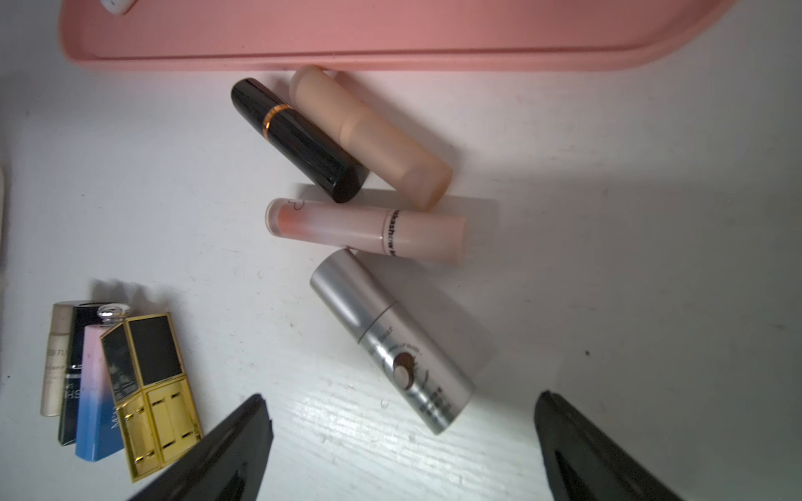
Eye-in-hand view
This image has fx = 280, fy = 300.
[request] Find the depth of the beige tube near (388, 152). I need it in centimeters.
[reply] 11.5 cm
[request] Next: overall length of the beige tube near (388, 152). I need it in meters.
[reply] 0.087 m
